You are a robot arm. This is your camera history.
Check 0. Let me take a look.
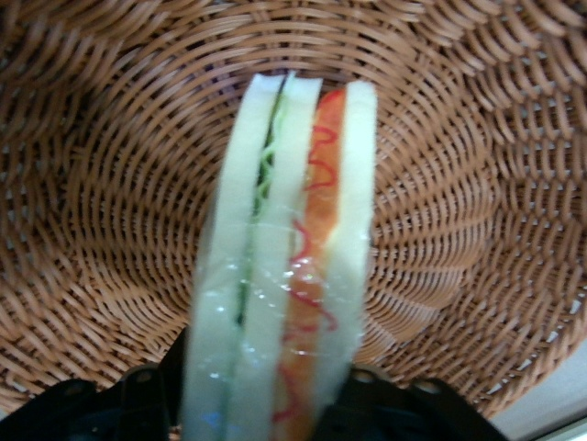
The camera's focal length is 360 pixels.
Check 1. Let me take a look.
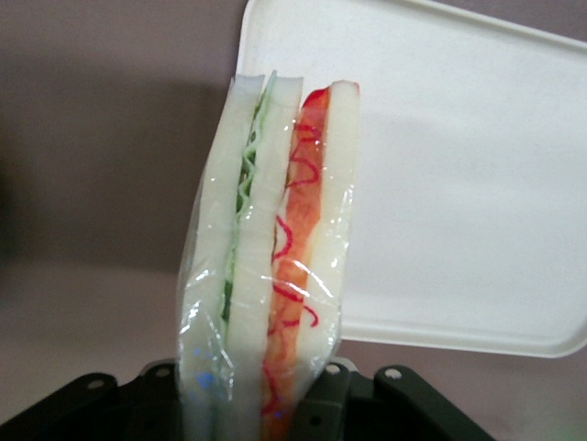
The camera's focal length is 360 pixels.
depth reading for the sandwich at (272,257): 0.115 metres
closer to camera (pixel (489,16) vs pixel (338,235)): pixel (338,235)
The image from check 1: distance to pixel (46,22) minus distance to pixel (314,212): 0.090 metres
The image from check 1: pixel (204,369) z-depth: 0.105 metres
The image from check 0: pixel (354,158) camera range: 0.119 metres
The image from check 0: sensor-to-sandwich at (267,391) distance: 0.101 metres
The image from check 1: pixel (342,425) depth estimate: 0.086 metres
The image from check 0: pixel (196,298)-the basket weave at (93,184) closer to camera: pixel (196,298)
